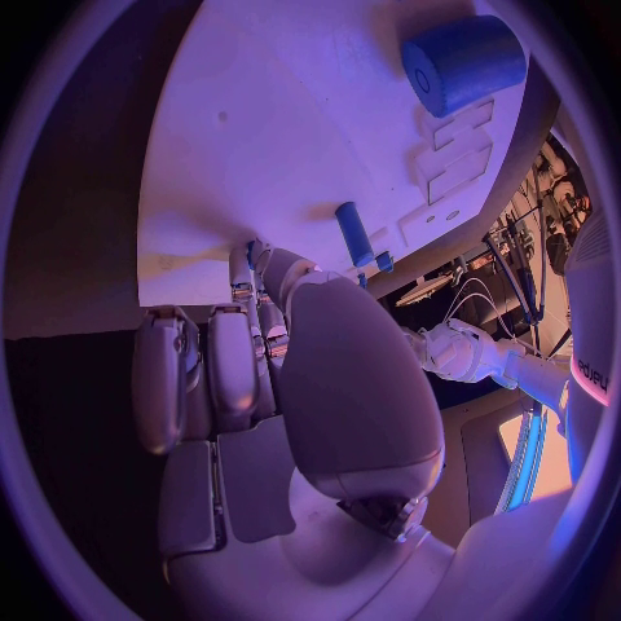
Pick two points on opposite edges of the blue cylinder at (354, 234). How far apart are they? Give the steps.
True size ≈ 4.1 cm
Opposite edges: (344, 203), (365, 264)
Size in pixels = sqrt((365 - 344)^2 + (264 - 203)^2) = 65 px
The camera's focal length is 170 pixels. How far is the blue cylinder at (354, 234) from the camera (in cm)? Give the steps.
Depth = focal length * true size / size in pixels = 170 * 4.1 / 65 = 10.7 cm
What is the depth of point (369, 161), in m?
0.10
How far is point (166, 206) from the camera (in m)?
0.07
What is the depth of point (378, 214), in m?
0.16
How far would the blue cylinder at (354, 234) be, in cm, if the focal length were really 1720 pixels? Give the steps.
Depth = focal length * true size / size in pixels = 1720 * 4.1 / 65 = 108.5 cm
